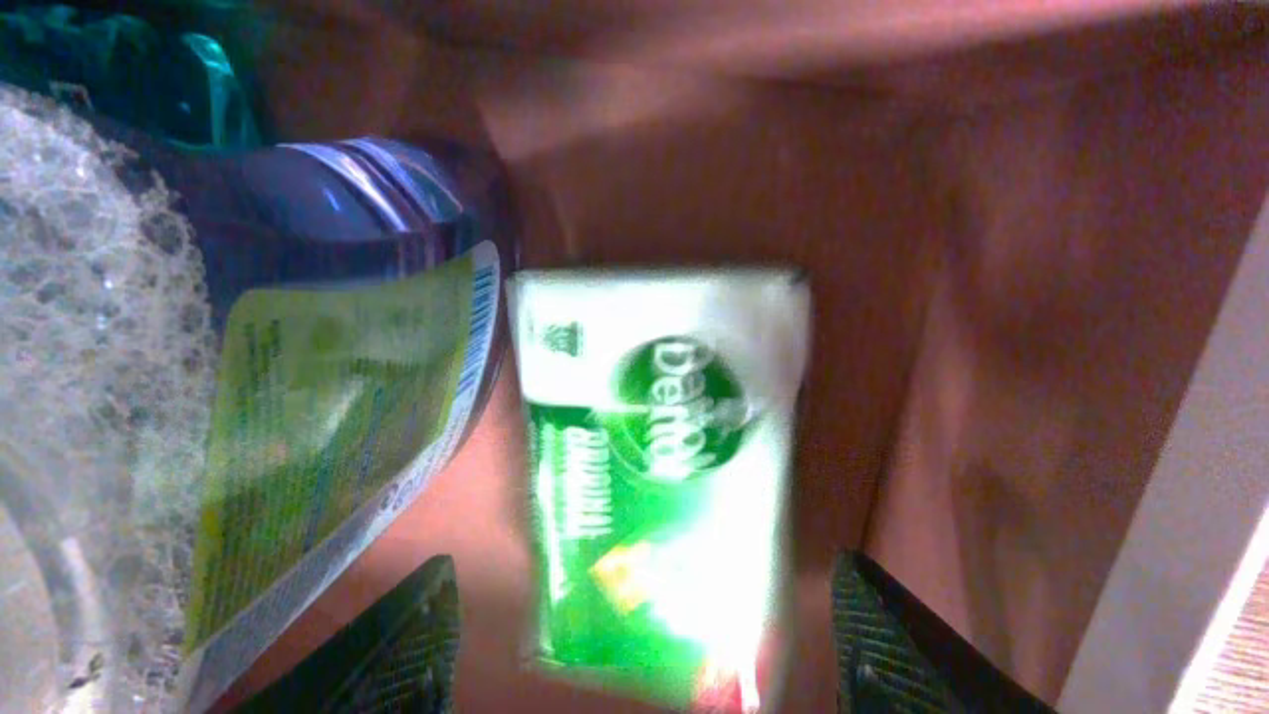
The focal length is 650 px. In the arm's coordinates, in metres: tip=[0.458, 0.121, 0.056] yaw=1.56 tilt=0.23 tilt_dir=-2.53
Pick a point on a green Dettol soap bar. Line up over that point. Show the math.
Green Dettol soap bar: pixel (659, 350)
Where the gripper would land: (649, 499)
Offset right in the picture ~ 0.001 m
Offset up in the picture ~ 0.029 m
Picture right, in the arm's axes = (cos(yaw), sin(yaw)) = (cos(1.56), sin(1.56)) = (0.011, 1.000)
Picture up, in the arm's axes = (-sin(yaw), cos(yaw)) = (-1.000, 0.011)
Move = offset right * picture right + offset up * picture up = 0.001 * (0.011, 1.000) + 0.029 * (-1.000, 0.011) = (-0.029, 0.001) m
Goal = tip + move = (0.458, 0.121) + (-0.029, 0.001) = (0.429, 0.122) m
Distance to move = sqrt((-0.029)**2 + 0.001**2) = 0.029 m
Already lined up (within 0.02 m)? 0.029 >= 0.02, so no
